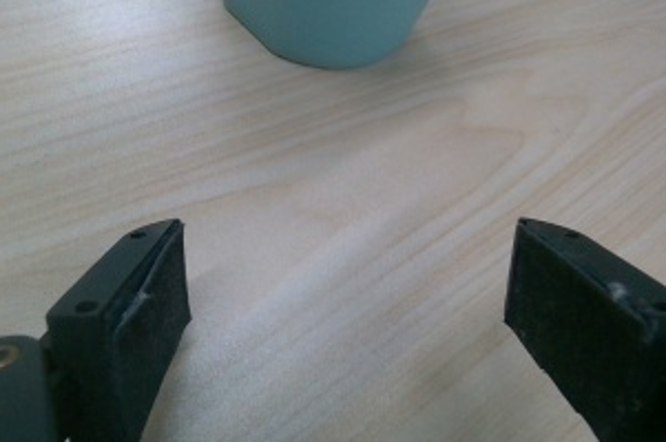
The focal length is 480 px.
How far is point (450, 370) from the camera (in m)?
0.119
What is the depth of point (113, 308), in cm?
6.6
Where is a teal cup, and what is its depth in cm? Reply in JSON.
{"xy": [328, 7], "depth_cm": 14.1}
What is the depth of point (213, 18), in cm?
16.6
